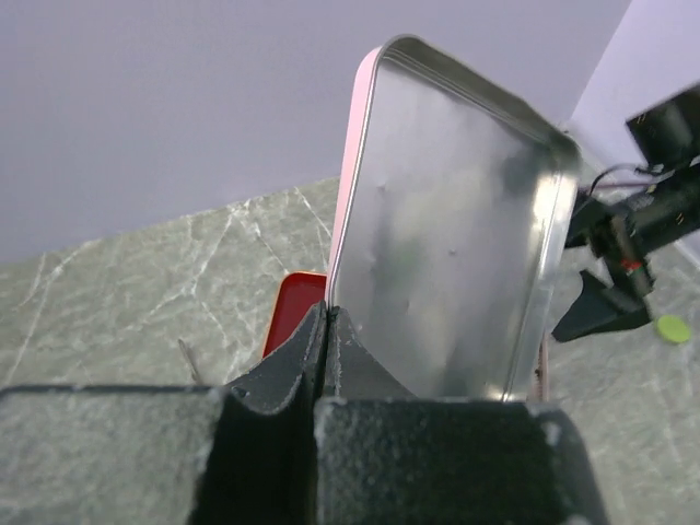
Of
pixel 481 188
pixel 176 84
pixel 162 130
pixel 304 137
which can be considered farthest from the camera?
pixel 304 137

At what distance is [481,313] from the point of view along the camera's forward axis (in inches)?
8.53

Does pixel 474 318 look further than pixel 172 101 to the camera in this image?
No

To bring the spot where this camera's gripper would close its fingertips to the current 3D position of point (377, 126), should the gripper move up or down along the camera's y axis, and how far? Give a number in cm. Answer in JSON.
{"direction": "up", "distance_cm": 7.0}

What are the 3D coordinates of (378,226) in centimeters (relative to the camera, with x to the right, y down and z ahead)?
(1.2, -1.5, 16.6)

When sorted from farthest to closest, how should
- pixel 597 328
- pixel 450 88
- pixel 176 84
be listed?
pixel 176 84, pixel 597 328, pixel 450 88

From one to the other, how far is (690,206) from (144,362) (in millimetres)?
639

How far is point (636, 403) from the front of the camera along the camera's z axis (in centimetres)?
57.0

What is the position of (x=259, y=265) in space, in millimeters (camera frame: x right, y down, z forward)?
(-140, 0, 676)

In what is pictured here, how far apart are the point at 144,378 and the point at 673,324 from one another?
764 mm

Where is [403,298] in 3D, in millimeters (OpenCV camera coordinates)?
(23, 14, 178)

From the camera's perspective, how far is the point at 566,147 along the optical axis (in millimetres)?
241

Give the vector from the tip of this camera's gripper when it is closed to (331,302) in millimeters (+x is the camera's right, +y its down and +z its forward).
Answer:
(0, -5, -3)

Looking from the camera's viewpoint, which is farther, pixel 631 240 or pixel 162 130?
pixel 162 130

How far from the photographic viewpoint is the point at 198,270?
664 millimetres

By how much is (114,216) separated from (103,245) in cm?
5.2

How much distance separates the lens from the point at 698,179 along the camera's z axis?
1.234 feet

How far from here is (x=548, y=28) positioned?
0.724 metres

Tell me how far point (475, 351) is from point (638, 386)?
1.679 ft

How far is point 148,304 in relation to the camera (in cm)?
62.7

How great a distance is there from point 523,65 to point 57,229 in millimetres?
834

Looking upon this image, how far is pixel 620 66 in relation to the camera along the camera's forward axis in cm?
79.2

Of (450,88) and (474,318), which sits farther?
(474,318)

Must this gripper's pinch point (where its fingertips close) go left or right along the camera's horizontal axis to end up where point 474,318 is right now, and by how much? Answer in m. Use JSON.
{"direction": "right", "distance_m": 0.068}

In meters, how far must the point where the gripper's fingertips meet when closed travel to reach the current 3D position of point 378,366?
0.058

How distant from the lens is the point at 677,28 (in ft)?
2.260

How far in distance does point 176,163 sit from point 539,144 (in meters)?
0.564
